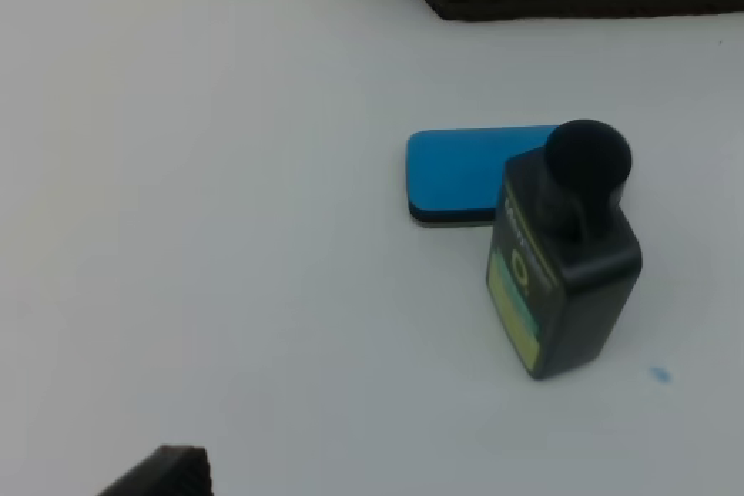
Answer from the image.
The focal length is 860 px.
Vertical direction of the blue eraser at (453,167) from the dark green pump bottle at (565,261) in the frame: up
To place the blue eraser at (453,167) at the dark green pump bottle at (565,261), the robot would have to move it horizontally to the right in the image.
